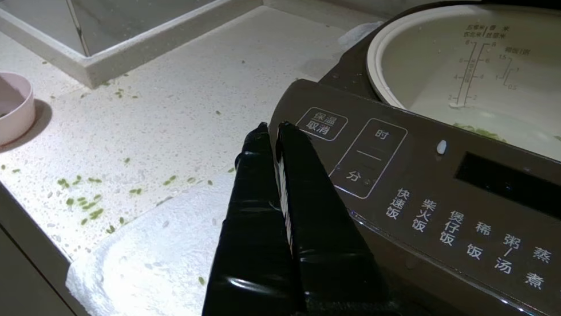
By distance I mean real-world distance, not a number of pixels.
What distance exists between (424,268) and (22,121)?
49.4cm

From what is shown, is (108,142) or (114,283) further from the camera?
(108,142)

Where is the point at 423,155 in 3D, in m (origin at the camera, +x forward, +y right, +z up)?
(0.169, 0.062, 0.001)

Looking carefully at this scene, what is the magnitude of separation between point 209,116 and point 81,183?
0.601 ft

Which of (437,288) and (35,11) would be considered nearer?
(437,288)

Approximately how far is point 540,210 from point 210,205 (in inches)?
11.59

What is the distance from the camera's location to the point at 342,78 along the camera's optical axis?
28.4 cm

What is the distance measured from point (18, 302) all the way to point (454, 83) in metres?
0.797

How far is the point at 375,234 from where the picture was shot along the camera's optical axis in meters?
0.149

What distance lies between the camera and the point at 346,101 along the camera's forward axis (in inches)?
7.79

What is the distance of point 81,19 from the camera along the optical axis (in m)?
0.500

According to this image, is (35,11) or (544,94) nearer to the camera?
(544,94)

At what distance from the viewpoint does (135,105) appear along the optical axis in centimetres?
52.1

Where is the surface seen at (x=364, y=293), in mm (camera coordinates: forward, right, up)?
(75, 16, -27)

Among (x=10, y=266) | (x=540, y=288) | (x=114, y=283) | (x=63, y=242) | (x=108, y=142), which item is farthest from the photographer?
(x=10, y=266)

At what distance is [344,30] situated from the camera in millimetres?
697

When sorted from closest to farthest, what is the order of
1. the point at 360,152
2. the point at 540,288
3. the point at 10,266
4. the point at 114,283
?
1. the point at 540,288
2. the point at 360,152
3. the point at 114,283
4. the point at 10,266

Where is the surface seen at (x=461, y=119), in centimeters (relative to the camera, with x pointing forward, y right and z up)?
(40.3, 18.7, 4.0)

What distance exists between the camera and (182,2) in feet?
2.075

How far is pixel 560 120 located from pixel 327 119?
30.6cm

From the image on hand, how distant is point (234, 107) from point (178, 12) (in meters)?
0.243

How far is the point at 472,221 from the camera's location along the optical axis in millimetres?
148

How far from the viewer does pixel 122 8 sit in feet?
1.782
